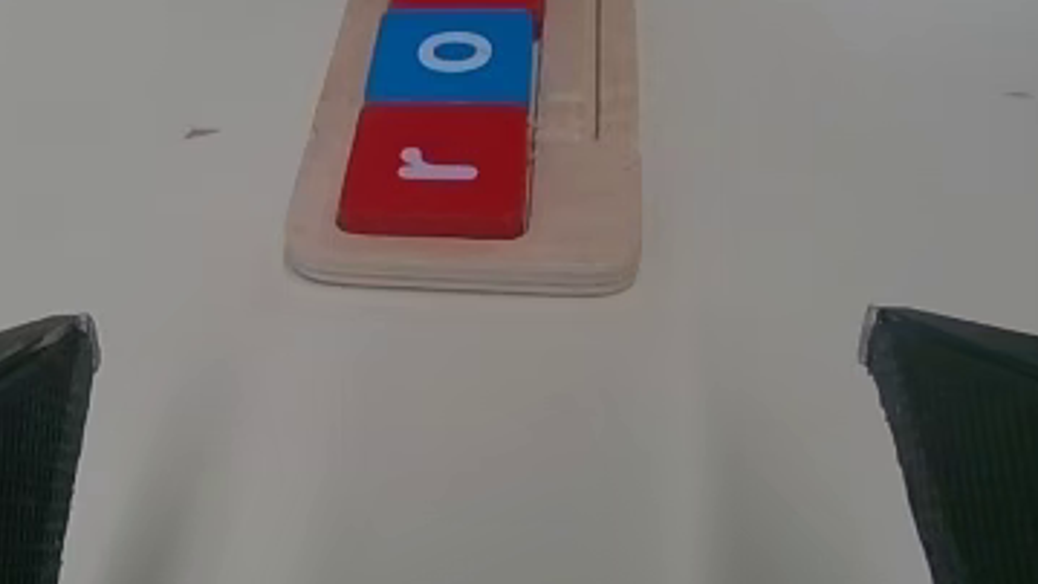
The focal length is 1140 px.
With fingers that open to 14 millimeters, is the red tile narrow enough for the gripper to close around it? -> nope
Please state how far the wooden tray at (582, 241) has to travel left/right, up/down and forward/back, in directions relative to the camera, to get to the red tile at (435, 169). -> left 24 millimeters, up 12 millimeters and forward 7 millimeters
